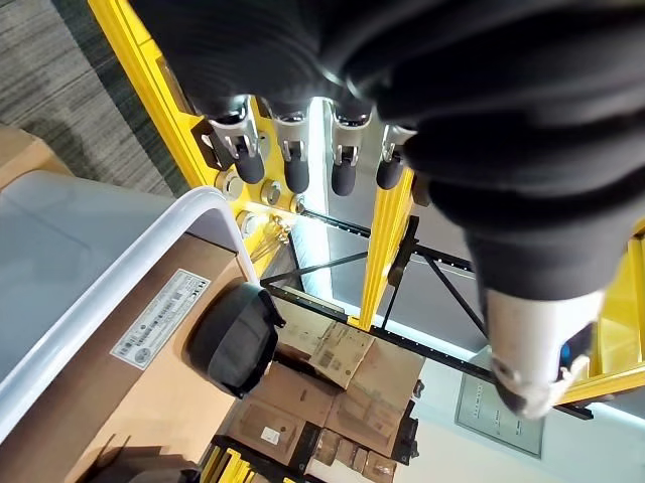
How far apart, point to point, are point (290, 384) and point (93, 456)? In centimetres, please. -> They're about 187 cm apart.
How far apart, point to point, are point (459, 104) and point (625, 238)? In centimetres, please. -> They're about 6 cm apart.
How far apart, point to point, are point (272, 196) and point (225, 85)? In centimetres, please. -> They're about 104 cm apart.
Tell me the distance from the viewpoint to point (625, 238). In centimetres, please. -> Depth: 9 cm.
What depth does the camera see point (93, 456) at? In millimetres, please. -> The depth is 312 mm.
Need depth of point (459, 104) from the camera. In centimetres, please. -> About 6 cm from the camera.
